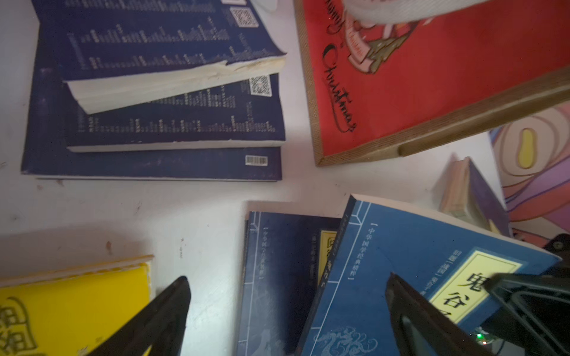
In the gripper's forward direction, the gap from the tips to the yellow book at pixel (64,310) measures 1.5 cm.
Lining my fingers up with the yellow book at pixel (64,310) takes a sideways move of 14.3 cm left.
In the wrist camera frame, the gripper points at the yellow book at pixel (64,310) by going down.
